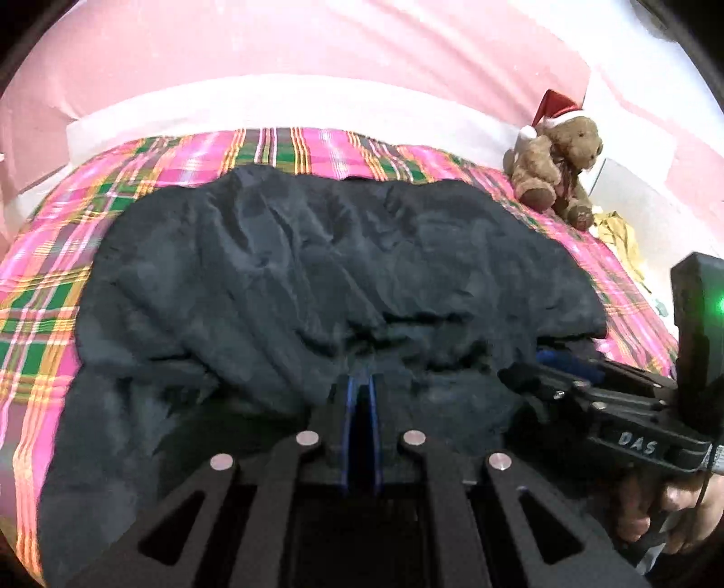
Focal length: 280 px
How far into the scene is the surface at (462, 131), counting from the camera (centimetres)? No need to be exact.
67 centimetres
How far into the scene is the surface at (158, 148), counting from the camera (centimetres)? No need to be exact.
41 centimetres
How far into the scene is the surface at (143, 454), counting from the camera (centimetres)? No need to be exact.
9 centimetres
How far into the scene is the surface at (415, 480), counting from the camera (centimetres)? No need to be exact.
6 centimetres
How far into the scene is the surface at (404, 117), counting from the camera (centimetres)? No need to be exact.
62 centimetres
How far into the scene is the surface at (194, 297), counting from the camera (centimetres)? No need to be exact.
13 centimetres
